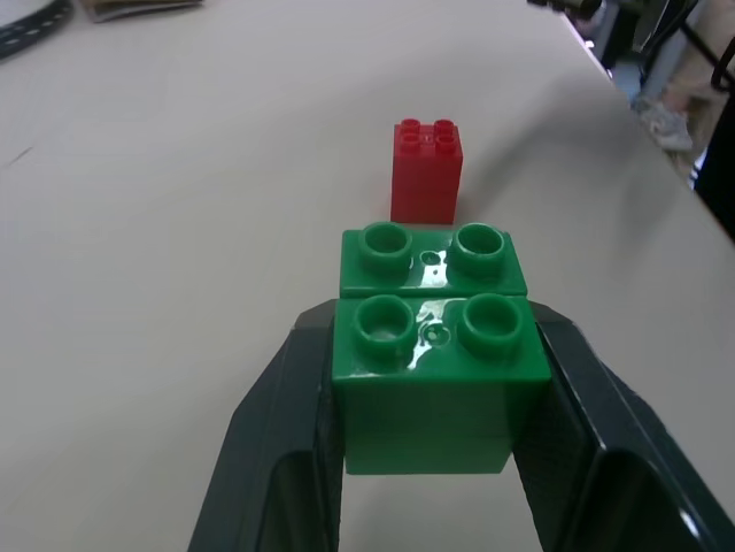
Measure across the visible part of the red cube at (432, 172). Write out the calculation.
Actual span ~ 3.1 cm
Edges: (393, 170), (460, 174)
Span in pixels = sqrt((460 - 393)**2 + (174 - 170)**2) = 67 px
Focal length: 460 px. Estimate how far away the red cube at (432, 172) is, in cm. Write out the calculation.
Distance = focal length * actual span / span in pixels = 460 * 3.1 / 67 = 21.3 cm
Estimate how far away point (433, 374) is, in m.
0.067
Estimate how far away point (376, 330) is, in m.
0.074
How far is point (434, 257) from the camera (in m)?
0.086
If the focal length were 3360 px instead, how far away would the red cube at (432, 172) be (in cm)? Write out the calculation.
Distance = focal length * actual span / span in pixels = 3360 * 3.1 / 67 = 155.5 cm
